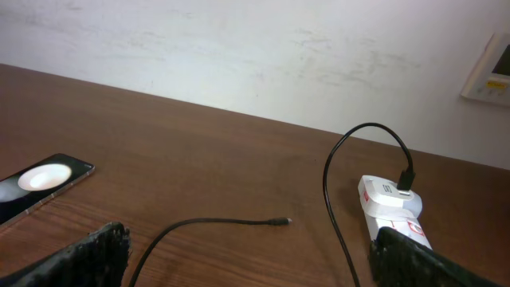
Relative to the hand, does the charger at column 238, row 221 fall on the left or right? Reply in plain English.
To center on the charger at column 238, row 221, the arm must translate left.
What is the projected distance from the fingertips to the charger at column 238, row 221 along the approach direction? Reply in plain English.
To be level with the charger at column 238, row 221, the gripper must still advance 187 mm.
